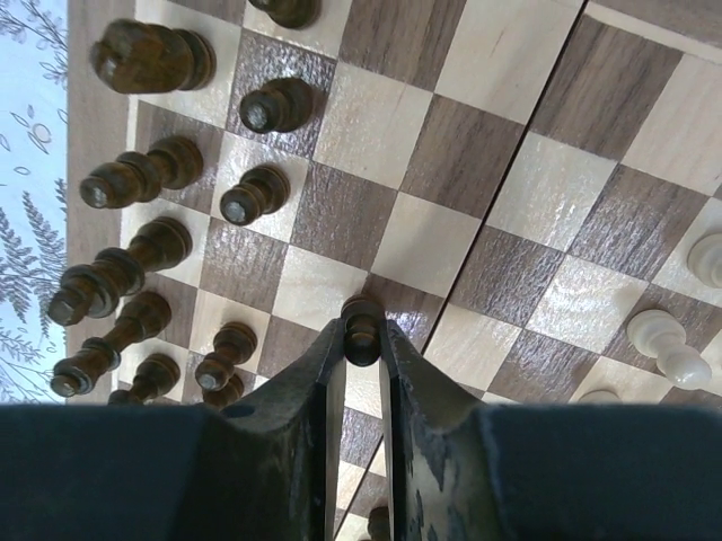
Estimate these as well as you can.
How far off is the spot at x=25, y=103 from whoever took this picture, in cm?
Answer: 17.4cm
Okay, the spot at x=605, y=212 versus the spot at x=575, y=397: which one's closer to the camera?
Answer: the spot at x=605, y=212
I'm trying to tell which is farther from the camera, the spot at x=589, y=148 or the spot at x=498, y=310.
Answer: the spot at x=498, y=310
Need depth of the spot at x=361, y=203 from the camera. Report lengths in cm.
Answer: 14.5cm
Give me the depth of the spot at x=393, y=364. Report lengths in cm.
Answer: 10.3cm
